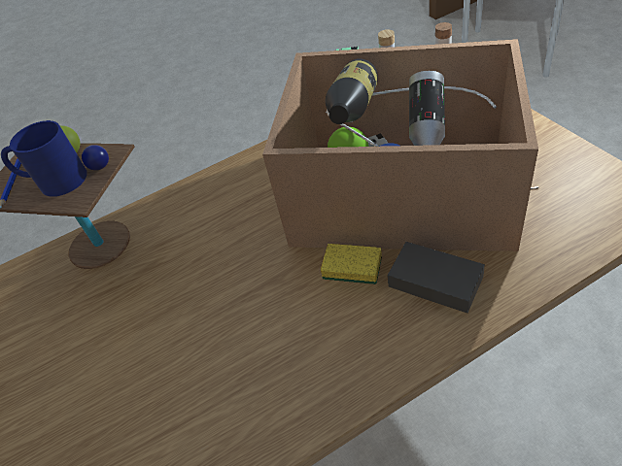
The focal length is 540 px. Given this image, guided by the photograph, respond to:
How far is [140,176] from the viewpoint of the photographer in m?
2.47

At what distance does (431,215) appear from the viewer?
873mm

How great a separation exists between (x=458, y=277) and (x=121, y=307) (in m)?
0.58

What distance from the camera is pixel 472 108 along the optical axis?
1.04 meters

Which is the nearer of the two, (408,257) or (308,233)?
(408,257)

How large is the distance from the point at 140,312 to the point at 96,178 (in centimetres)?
24.2

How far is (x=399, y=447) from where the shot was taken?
4.820ft

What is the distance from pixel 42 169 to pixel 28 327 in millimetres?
300

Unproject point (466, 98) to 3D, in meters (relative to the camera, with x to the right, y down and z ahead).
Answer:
(0.297, -0.257, 1.029)

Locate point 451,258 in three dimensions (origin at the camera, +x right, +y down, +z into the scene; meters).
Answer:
(0.228, 0.042, 0.874)

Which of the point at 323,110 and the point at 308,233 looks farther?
the point at 323,110

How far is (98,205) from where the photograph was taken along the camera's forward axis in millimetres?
2373

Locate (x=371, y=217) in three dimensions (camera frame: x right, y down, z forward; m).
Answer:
(0.102, -0.025, 0.900)

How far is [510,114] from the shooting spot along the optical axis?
92.2 centimetres

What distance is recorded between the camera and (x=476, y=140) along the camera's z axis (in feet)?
3.60

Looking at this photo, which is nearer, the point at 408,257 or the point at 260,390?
the point at 260,390

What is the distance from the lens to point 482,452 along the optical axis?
1426 millimetres

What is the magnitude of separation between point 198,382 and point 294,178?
353 mm

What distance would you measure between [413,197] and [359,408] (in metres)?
0.33

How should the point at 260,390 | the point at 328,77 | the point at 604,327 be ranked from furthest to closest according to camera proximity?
the point at 604,327 → the point at 328,77 → the point at 260,390

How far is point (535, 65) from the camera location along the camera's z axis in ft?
8.45

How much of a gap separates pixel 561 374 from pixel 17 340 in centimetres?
138.2

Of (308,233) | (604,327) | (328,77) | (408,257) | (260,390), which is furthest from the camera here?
(604,327)
